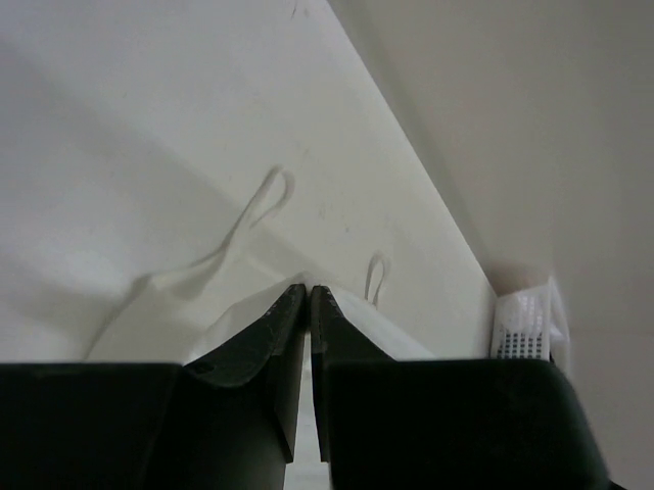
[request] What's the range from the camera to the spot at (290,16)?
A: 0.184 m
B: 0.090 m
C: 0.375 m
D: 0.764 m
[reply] C
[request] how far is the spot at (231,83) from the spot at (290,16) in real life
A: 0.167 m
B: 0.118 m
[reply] B
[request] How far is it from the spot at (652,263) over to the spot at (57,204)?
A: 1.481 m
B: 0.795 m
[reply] B
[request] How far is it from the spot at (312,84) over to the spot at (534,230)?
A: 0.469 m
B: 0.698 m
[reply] A
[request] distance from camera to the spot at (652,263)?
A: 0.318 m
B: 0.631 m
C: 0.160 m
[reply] B
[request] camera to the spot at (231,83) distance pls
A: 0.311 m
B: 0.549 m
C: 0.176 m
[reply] A
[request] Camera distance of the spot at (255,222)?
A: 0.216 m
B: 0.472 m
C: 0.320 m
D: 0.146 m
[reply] C
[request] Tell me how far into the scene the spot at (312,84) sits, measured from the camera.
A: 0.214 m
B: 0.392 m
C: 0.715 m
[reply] B
